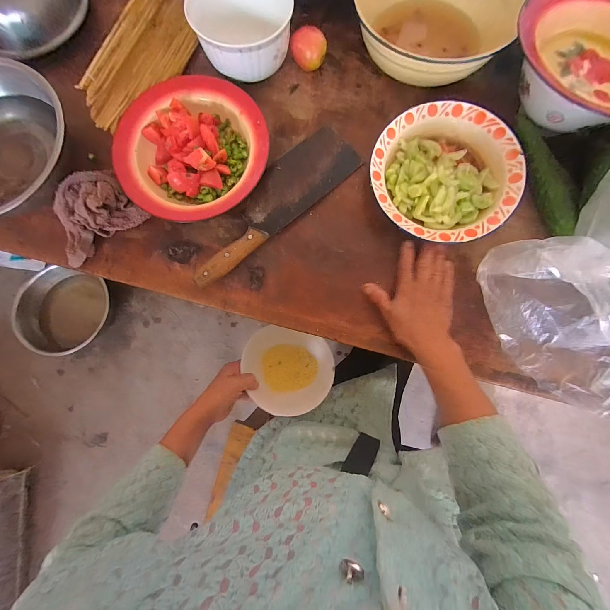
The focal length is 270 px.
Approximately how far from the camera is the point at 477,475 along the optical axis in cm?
28.5

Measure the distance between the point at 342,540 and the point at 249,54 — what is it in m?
0.57

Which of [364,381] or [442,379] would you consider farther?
[364,381]

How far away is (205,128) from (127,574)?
479 millimetres

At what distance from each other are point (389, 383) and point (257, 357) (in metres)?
0.23

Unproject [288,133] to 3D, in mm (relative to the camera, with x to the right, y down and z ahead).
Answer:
(-26, -274, 433)

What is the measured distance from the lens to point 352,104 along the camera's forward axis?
1.444 ft

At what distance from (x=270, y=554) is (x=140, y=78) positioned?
619mm

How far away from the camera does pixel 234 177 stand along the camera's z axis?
41.0cm

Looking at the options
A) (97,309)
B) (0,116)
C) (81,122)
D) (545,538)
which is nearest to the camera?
(545,538)

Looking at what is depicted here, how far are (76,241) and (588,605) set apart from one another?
655 millimetres

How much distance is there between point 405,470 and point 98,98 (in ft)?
2.16

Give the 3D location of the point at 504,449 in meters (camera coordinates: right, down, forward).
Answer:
(0.208, 0.150, 0.282)

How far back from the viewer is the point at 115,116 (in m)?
0.40

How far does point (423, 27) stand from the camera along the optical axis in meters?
0.45

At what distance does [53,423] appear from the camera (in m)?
0.87

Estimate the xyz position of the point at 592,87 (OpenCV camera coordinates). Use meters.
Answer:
(0.375, -0.283, 0.353)

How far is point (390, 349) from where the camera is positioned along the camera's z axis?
0.39m

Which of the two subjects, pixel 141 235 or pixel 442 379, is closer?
pixel 442 379

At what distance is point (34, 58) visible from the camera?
401mm

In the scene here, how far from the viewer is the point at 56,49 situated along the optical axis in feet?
1.37

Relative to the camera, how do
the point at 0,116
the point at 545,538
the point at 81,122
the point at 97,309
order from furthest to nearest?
the point at 97,309
the point at 81,122
the point at 0,116
the point at 545,538
